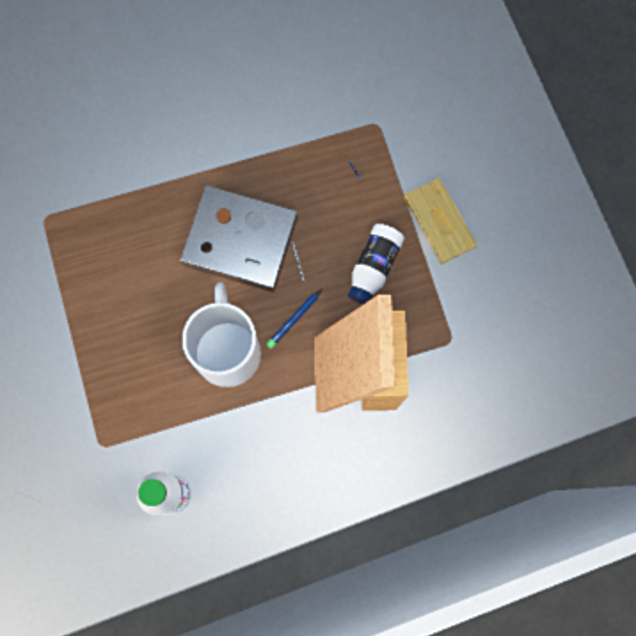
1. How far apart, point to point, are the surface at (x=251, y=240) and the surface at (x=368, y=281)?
approx. 16.1 cm
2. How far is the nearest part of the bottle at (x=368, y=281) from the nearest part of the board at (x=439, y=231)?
approx. 3.2 cm
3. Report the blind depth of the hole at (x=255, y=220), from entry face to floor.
approx. 0.8 cm
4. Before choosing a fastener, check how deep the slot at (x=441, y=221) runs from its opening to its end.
approx. 1.0 cm
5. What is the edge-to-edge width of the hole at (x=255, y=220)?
approx. 2.8 cm
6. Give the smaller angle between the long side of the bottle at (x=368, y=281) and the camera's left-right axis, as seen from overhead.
approx. 66°
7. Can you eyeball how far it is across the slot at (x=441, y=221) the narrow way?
approx. 1.7 cm
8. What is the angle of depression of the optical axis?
approx. 78°
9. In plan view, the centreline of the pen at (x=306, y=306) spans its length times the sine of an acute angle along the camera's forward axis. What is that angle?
approx. 48°
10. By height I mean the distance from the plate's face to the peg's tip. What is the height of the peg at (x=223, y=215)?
approx. 0.7 cm
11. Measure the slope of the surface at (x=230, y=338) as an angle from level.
approx. 0°
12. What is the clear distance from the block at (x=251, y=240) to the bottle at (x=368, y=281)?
approx. 9.3 cm
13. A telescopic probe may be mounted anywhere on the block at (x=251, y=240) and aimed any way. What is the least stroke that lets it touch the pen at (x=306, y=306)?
approx. 3.9 cm
